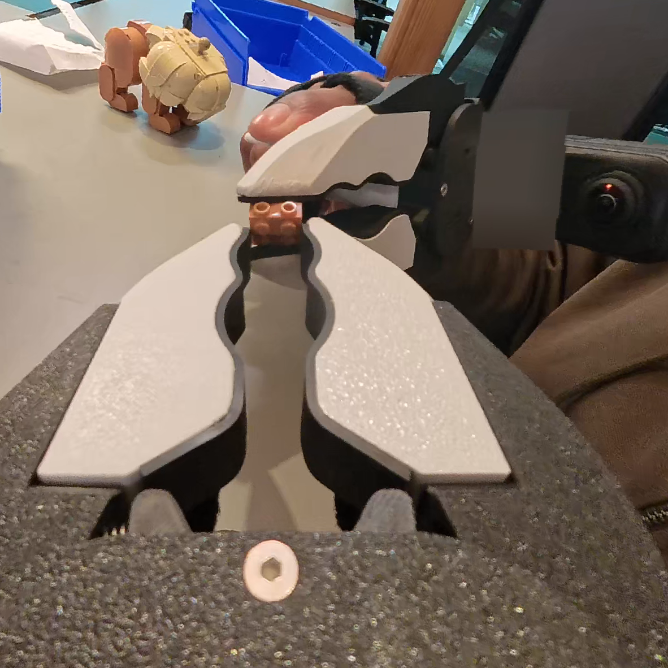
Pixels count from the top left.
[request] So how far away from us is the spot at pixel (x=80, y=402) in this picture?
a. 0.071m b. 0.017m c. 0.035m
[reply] a
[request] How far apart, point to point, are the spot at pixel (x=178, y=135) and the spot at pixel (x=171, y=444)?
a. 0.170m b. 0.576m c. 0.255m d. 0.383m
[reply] d
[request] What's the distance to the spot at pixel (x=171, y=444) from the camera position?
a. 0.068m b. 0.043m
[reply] a
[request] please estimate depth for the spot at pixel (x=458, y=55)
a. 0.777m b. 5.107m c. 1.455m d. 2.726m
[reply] c
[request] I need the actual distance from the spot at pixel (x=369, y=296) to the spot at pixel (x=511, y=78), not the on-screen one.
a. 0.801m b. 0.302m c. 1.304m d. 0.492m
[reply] a
